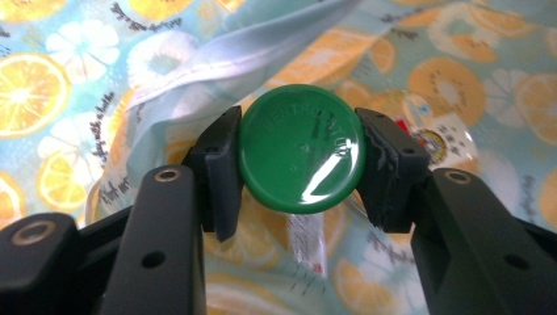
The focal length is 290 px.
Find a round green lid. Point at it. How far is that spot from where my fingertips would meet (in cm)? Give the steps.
Where the fingertips would meet: pixel (291, 145), depth ≈ 10.8 cm
Round green lid: pixel (302, 147), depth ≈ 8.0 cm
Forward = object depth − fingertip depth = 8.0 − 10.8 = -2.8 cm
Right of the fingertips ≈ 0.2 cm
Down from the fingertips ≈ 0.2 cm
Total distance = √(forward² + right² + down²) = √((-2.8)² + 0.2² + 0.2²) = 2.8 cm
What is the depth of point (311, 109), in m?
0.08
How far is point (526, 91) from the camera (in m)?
0.17
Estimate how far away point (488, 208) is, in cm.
6.4
